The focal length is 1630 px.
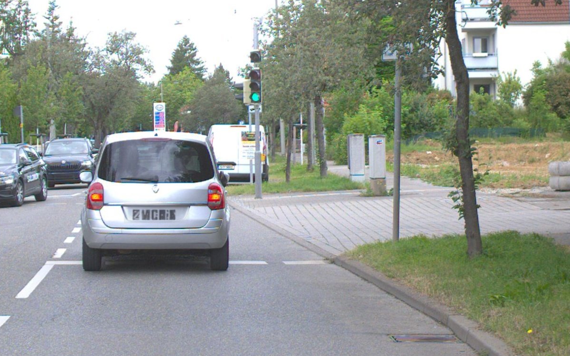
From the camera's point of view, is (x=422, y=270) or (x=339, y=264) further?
(x=339, y=264)

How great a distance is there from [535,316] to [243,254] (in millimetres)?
9213

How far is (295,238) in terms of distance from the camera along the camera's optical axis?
24724mm

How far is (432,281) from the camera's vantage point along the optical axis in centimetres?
1575

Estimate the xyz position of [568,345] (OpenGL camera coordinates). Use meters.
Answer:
(1.85, -1.09, -10.70)

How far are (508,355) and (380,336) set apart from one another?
182cm

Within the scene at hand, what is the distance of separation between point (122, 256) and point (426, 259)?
3.34m

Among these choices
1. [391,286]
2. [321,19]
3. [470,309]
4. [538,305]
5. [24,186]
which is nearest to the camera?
[538,305]

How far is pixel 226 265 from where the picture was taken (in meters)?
17.7

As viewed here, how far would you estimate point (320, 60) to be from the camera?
48905 millimetres

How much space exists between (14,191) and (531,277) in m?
23.7

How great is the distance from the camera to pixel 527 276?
1494 centimetres

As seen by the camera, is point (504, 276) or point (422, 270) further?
point (422, 270)

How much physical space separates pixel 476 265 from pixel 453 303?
2.58 metres

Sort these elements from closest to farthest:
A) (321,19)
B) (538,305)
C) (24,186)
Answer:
(538,305), (24,186), (321,19)

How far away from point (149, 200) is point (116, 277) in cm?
90

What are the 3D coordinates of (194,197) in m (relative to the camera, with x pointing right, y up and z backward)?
(-0.97, -0.20, -17.37)

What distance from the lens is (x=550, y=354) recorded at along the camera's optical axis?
34.2 ft

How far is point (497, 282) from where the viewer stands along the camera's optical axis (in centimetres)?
1458

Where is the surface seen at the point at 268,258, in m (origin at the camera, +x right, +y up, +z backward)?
(-0.21, -1.01, -20.50)

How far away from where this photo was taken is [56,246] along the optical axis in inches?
867

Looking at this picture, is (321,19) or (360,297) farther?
(321,19)

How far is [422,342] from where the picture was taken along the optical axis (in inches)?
485
